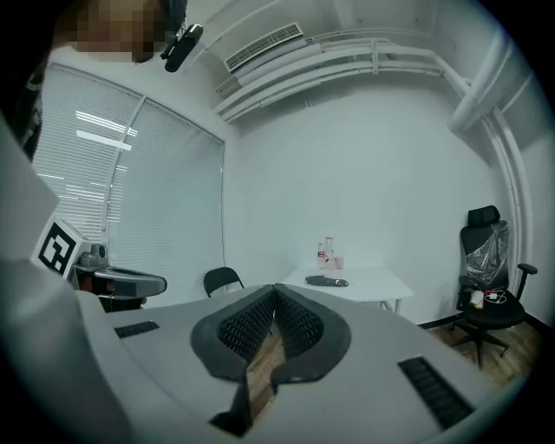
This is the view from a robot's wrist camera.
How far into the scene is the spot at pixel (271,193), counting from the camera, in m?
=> From the viewpoint of this photo, the spot at pixel (271,193) is 1.51 meters away.
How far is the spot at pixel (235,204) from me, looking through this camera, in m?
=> The depth of the spot at pixel (235,204) is 1.67 meters.
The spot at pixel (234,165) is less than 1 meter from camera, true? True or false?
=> false
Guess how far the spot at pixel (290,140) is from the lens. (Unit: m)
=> The spot at pixel (290,140) is at a depth of 1.45 meters.
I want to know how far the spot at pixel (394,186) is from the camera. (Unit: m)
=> The spot at pixel (394,186) has a depth from the camera of 0.95 meters.
